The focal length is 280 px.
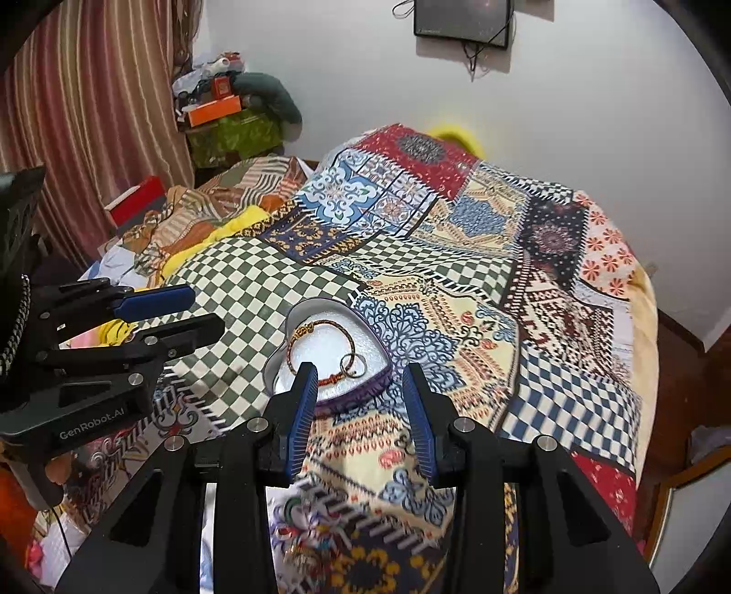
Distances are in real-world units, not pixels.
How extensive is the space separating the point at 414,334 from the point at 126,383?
0.23m

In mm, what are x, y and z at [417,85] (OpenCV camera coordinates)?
(282, -996, 996)

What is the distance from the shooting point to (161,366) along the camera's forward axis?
0.10m

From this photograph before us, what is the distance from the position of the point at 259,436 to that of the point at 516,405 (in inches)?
7.93

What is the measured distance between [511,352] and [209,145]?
168.6 centimetres

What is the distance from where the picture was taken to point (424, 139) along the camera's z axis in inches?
23.33

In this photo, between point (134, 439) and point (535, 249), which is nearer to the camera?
point (134, 439)

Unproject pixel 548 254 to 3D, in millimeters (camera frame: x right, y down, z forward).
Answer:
(360, -90, 436)

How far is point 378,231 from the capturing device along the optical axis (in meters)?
0.44

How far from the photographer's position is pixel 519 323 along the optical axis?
11.15 inches

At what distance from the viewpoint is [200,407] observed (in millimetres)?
217

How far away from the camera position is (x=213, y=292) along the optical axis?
0.947 ft

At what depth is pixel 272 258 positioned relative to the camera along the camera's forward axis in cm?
32.2

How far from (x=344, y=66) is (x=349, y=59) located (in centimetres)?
5.3

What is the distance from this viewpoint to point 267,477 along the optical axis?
0.207 ft

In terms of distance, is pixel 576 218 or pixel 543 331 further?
pixel 576 218

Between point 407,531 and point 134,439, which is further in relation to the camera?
point 134,439
